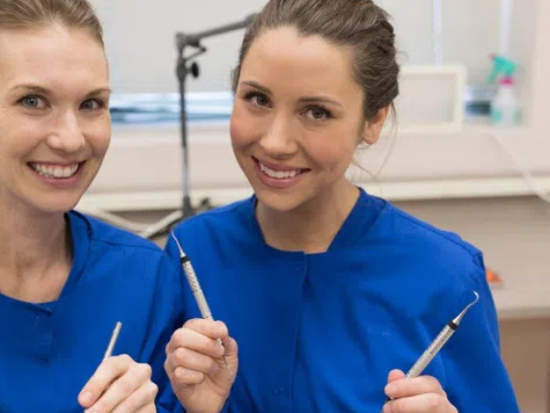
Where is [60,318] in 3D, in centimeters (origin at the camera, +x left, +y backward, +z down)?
(32, -100, 17)

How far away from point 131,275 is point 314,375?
0.33 m

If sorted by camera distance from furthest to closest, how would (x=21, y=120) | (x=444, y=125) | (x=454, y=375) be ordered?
(x=444, y=125)
(x=454, y=375)
(x=21, y=120)

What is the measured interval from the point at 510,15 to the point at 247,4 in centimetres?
85

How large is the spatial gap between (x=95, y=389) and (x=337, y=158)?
490 millimetres

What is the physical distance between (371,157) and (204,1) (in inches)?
28.5

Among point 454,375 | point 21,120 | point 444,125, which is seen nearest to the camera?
point 21,120

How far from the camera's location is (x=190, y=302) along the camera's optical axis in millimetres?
1138

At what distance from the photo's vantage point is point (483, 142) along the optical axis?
2183 millimetres

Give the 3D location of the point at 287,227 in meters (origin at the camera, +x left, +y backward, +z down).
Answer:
(-0.02, -1.15, 0.04)

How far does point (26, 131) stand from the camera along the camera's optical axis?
0.91 metres

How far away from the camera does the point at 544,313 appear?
5.08 feet

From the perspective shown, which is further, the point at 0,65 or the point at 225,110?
the point at 225,110

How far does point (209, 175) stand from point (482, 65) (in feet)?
3.29

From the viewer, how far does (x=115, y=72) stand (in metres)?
2.21

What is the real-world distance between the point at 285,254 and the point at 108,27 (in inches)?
52.9

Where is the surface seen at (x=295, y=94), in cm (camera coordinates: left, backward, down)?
(-3, -101, -16)

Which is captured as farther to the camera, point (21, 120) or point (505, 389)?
point (505, 389)

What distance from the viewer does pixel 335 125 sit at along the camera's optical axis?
3.38 feet

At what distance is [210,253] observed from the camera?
1.17 meters

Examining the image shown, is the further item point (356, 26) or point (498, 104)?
point (498, 104)

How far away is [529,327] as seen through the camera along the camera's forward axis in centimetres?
230

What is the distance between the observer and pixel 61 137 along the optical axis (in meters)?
0.92
